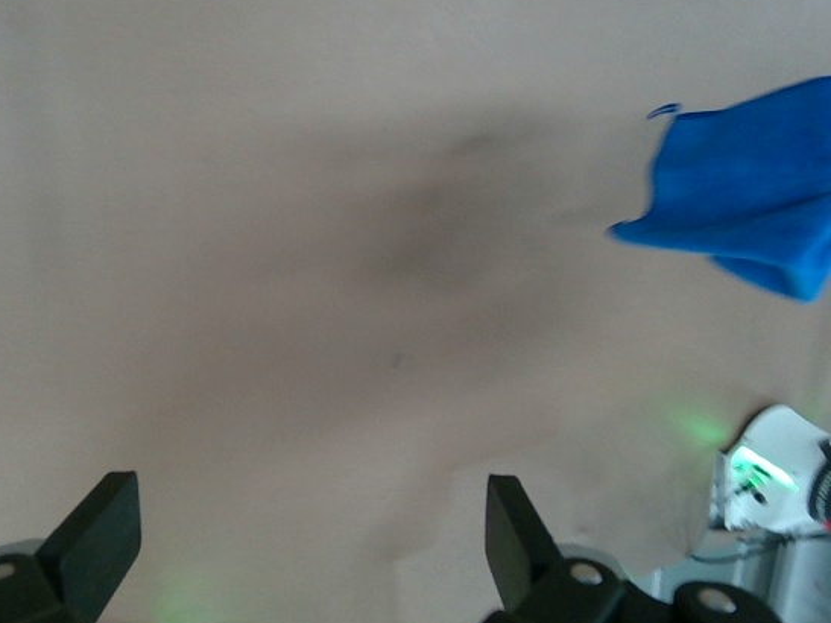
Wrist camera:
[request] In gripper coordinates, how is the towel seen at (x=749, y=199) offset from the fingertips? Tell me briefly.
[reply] The fingertips need to go 0.280 m right, 0.101 m up and 0.240 m forward.
